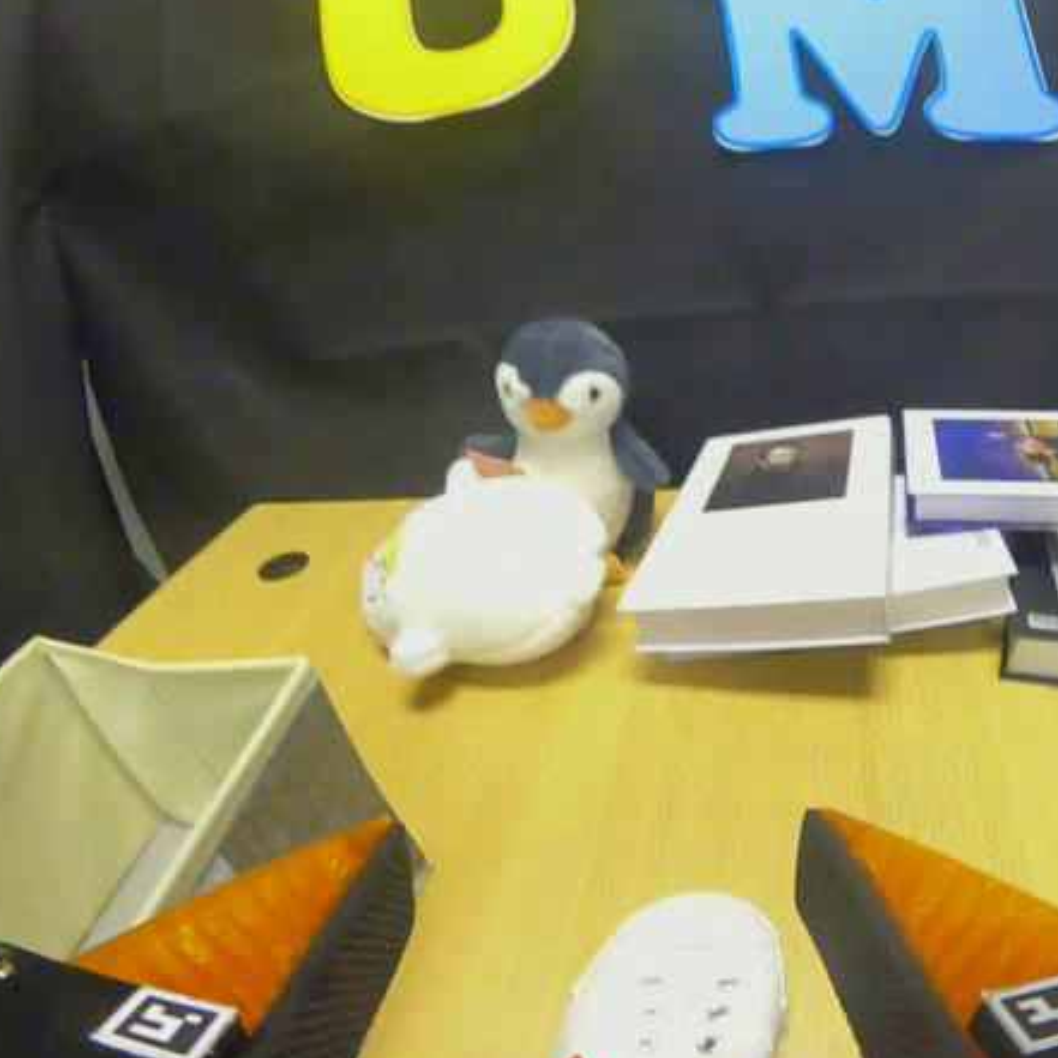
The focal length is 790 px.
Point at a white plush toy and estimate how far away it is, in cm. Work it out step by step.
Position in the image: (488, 574)
Opposite edges: (362, 588), (604, 553)
Span in pixels = sqrt((604 - 362)^2 + (588 - 553)^2) = 245 px
Physical span ≈ 17.3 cm
Depth = focal length * physical span / span in pixels = 790 * 17.3 / 245 = 55.8 cm
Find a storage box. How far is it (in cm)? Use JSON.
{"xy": [113, 778], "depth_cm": 37.7}
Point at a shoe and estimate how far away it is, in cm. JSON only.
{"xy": [668, 1037], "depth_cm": 22.3}
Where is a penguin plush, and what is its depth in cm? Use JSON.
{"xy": [562, 377], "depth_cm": 57.8}
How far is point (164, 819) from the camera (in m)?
0.406
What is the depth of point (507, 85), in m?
0.669
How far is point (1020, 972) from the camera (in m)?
0.078
